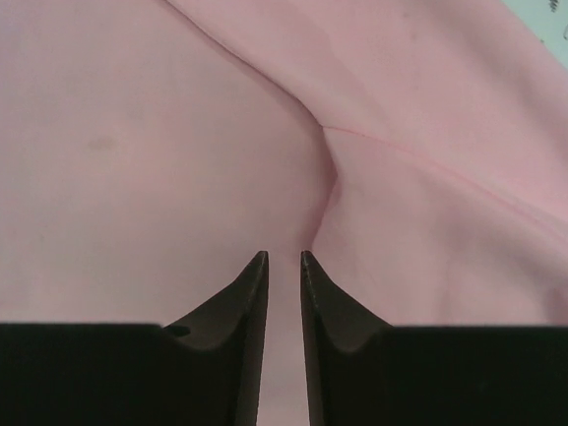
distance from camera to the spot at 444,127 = 189 mm
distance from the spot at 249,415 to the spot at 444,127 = 162 mm
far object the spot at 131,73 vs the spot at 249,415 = the spot at 131,73
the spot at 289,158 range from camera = 202 mm
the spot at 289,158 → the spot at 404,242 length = 75 mm
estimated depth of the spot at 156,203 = 217 mm
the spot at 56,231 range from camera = 229 mm
